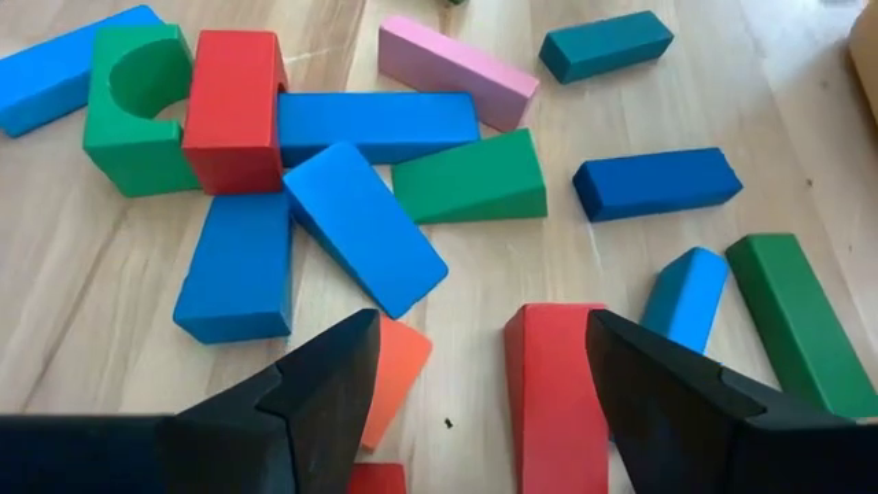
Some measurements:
- To increase the gap between the orange-red wedge at (394, 364) and the red block at (557, 391) by moving only the orange-red wedge at (394, 364), do I sweep it right or left in the image?
- Left
- Would pushing the orange-red wedge at (394, 364) away from the red block at (557, 391) send it rightward in this image?
- No
